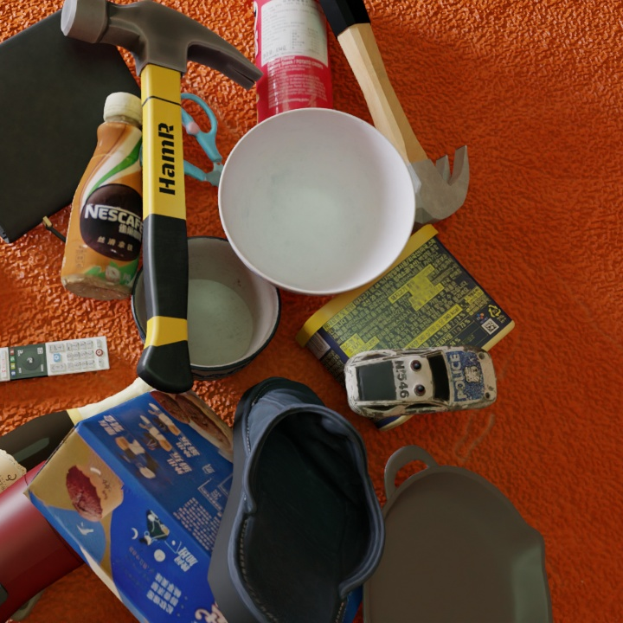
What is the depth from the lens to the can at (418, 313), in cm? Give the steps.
Opposite edges: (339, 382), (472, 276)
True size parallel to the image plane ≈ 13.6 cm
Apparent size = √((472 - 339)² + (382 - 276)²) = 170 px
Focal length ≈ 790 px
Depth = focal length · true size / apparent size = 790 · 13.6 / 170 = 63.2 cm
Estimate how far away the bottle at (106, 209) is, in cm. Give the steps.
Opposite edges: (127, 92), (96, 298)
True size parallel to the image plane ≈ 16.8 cm
Apparent size = √((127 - 96)² + (298 - 92)²) = 208 px
Depth = focal length · true size / apparent size = 790 · 16.8 / 208 = 63.8 cm
